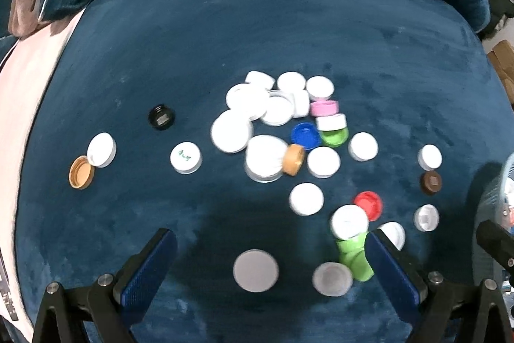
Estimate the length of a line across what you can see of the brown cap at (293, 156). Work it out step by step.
True size ≈ 2.8 cm
Edge pixels: (287, 173), (299, 144)
Size in the image = √((299 − 287)² + (173 − 144)²) = 31 px
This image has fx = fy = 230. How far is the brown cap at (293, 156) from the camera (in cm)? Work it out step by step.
Distance from the camera = focal length × true size ÷ size in the image = 230 × 2.8 ÷ 31 = 20.8 cm
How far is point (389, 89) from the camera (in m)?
0.251
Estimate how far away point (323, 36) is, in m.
0.268
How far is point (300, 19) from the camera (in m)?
0.275
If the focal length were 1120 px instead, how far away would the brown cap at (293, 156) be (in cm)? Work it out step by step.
Distance from the camera = focal length × true size ÷ size in the image = 1120 × 2.8 ÷ 31 = 101.2 cm
